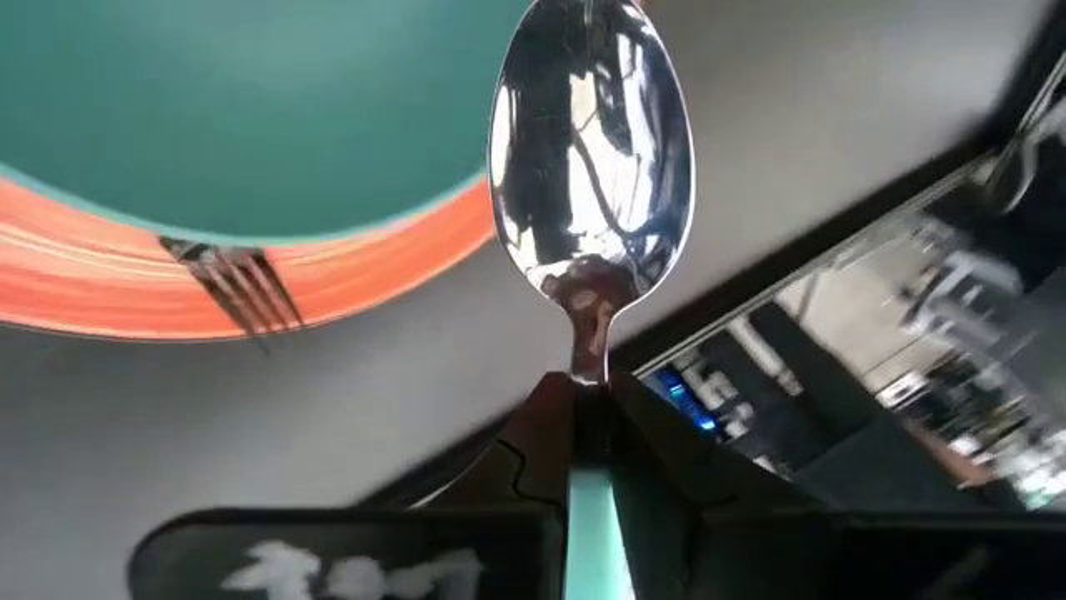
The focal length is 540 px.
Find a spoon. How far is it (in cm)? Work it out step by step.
Location: (590, 135)
Edges: (492, 193), (692, 193)
Apparent size = 692 - 492 = 200 px
Real size ≈ 4.0 cm
Distance from the camera = focal length × real size / apparent size = 540 × 4.0 / 200 = 10.8 cm
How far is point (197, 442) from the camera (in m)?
0.304
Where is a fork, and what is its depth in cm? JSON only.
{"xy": [235, 274], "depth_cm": 20.4}
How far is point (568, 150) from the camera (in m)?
0.102
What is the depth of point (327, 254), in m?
0.220
